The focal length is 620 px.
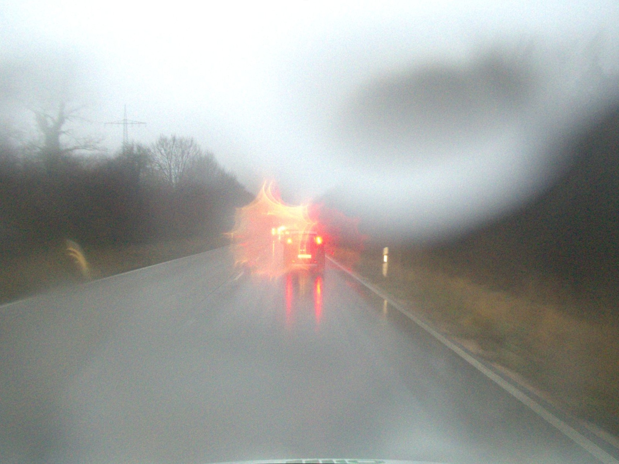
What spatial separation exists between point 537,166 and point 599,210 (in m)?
3.32

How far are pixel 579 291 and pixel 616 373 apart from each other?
900 centimetres

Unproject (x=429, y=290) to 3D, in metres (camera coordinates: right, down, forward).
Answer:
(3.00, 1.40, 15.64)

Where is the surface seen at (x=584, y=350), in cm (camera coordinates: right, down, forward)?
(334, 137, 762)

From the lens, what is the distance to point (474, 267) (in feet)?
77.1

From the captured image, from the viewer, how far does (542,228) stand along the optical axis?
1785 centimetres

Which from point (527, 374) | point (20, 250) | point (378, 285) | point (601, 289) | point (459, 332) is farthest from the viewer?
point (20, 250)

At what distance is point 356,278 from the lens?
19111 mm

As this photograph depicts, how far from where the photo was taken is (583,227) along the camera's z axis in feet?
49.5

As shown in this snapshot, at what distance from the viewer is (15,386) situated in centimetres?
615

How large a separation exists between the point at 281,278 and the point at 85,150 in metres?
15.7

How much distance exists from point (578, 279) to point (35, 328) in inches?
526

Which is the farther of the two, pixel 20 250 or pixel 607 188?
pixel 20 250

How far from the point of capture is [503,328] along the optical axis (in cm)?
944

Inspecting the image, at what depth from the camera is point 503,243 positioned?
70.6ft

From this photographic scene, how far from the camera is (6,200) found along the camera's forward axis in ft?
71.3

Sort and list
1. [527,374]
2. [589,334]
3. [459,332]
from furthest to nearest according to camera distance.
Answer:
[459,332]
[589,334]
[527,374]

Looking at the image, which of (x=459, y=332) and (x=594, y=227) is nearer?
(x=459, y=332)

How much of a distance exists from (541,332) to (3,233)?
18.8 meters

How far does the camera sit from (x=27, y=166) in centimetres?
2425

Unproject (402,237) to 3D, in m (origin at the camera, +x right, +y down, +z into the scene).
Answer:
(2.85, 0.16, 19.08)

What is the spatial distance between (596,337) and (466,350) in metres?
2.08

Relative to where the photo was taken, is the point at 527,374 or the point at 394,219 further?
the point at 394,219
